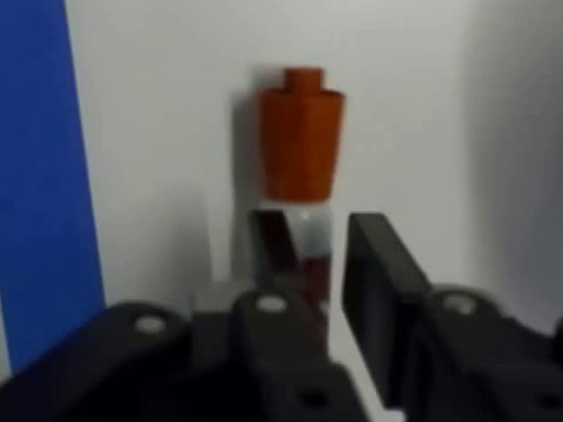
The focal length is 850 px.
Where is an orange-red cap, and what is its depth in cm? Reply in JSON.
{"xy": [299, 110], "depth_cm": 17.9}
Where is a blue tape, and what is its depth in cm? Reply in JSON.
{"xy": [53, 283], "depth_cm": 19.2}
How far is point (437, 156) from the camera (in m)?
0.20
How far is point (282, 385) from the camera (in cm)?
10.0
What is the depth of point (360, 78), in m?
0.19
